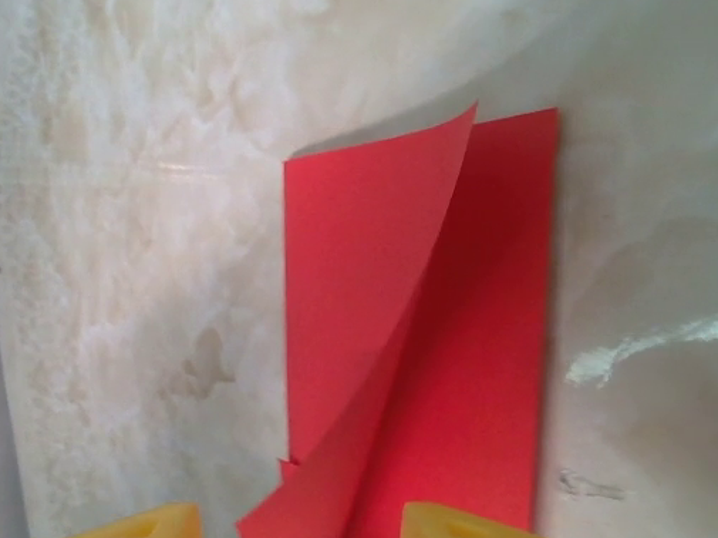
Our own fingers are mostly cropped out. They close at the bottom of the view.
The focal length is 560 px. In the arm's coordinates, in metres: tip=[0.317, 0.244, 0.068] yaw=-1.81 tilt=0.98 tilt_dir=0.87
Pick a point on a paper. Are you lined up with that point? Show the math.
Paper: at (420, 232)
Where the gripper would land if it went straight down: (502, 459)
Gap right in the image ≈ -0.024 m
Gap up in the image ≈ 0.053 m
Image right, in the arm's axes = (cos(yaw), sin(yaw)) = (cos(-1.81), sin(-1.81)) = (-0.237, -0.972)
Image up, in the arm's axes = (-sin(yaw), cos(yaw)) = (0.972, -0.237)
Move = gap right * image right + gap up * image up = -0.024 * (-0.237, -0.972) + 0.053 * (0.972, -0.237) = (0.057, 0.011) m
Goal = tip + move = (0.317, 0.244) + (0.057, 0.011) = (0.374, 0.255) m
Length of the move = sqrt(0.057^2 + 0.011^2) = 0.058 m
Lined up (within 0.02 m)? 0.058 >= 0.02, so no
